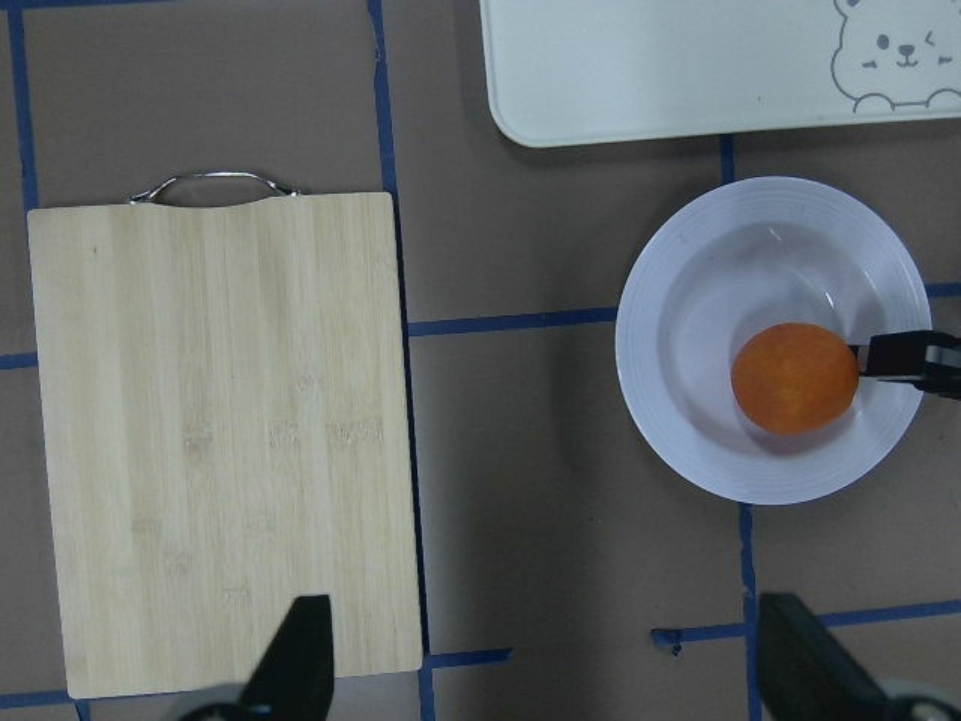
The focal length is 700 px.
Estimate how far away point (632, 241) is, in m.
0.499
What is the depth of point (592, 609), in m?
0.506
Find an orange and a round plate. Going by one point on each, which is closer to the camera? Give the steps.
Orange: pixel (796, 371), depth ≈ 43.7 cm
Round plate: pixel (762, 254), depth ≈ 49.1 cm
Compare the depths: 43.7 < 49.1
Closer to the camera: orange
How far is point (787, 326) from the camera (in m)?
0.465
